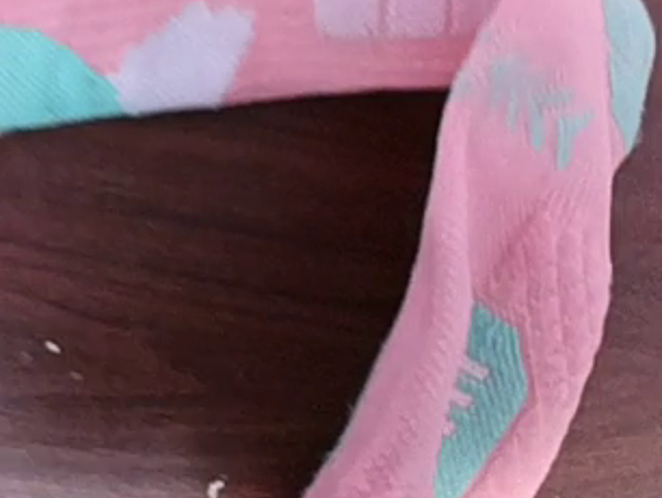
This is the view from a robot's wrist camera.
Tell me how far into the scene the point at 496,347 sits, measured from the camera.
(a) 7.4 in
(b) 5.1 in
b
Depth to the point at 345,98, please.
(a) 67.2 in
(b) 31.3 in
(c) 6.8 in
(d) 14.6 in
c
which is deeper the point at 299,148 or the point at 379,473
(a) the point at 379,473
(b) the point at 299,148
b
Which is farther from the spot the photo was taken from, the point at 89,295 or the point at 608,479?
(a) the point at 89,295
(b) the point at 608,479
b
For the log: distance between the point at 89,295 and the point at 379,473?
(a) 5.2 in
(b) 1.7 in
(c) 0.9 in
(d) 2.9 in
d
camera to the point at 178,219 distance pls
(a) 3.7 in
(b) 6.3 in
b
